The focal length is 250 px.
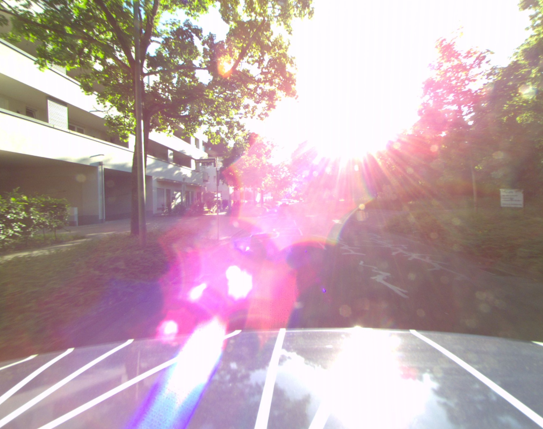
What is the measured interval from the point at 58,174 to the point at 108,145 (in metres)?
3.33

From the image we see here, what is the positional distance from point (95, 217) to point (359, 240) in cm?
1591

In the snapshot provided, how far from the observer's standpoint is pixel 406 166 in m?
27.3

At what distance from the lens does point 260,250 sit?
8413 mm

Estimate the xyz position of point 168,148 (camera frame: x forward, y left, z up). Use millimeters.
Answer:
(25801, 10313, 6675)

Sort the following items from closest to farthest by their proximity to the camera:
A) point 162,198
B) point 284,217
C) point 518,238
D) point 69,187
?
point 518,238 < point 69,187 < point 284,217 < point 162,198

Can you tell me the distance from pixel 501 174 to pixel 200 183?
31093mm

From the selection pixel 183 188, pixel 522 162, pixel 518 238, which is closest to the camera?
pixel 518 238

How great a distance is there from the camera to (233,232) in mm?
13413

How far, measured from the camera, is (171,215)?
24327 millimetres

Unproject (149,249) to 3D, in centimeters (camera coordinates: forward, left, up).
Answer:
(606, 281, -79)

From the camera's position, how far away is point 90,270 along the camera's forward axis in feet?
15.0

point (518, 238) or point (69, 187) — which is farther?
point (69, 187)

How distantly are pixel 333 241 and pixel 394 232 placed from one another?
3.29 metres

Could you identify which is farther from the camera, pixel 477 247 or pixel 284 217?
pixel 284 217

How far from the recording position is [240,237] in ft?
38.2

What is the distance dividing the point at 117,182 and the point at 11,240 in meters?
16.7

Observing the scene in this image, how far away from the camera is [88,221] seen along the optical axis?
1653cm

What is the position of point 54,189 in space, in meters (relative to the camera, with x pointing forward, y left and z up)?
(16.70, 13.70, 1.64)

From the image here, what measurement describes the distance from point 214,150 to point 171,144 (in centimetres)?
2694

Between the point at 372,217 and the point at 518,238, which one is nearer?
the point at 518,238

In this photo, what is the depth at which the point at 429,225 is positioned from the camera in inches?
341

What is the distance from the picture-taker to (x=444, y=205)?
23.1 metres
